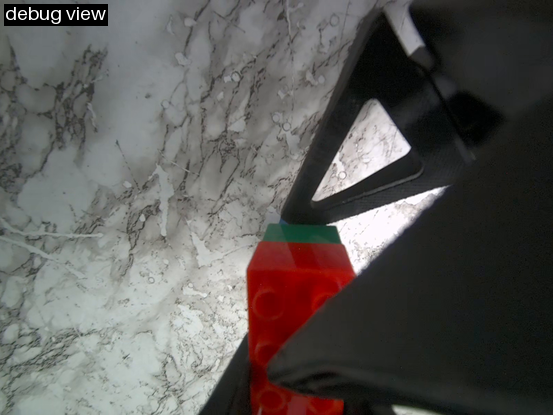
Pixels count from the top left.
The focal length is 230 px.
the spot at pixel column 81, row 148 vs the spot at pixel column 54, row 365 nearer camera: the spot at pixel column 81, row 148
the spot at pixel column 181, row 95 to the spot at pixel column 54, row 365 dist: 0.243 m
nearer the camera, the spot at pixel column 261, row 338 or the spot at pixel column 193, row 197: the spot at pixel column 261, row 338
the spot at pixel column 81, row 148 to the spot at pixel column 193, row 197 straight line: 0.073 m
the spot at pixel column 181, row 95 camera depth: 0.142 m
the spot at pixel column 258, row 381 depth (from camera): 0.072 m
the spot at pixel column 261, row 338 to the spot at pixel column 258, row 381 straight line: 0.014 m
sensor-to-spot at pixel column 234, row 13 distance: 0.128 m
